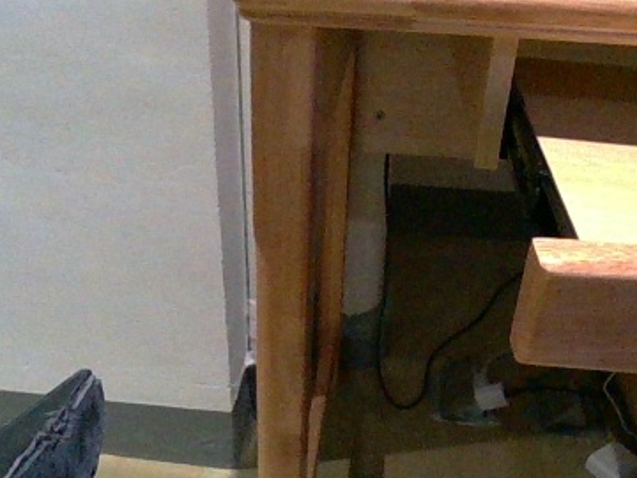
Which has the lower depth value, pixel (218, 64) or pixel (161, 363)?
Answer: pixel (218, 64)
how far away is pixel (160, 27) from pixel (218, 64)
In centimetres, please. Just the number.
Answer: 6.8
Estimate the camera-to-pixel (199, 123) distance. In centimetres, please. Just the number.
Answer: 75.7
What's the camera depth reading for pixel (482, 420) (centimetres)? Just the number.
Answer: 106.7
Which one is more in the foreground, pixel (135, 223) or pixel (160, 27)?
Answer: pixel (160, 27)
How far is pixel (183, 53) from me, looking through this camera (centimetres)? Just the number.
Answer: 72.1
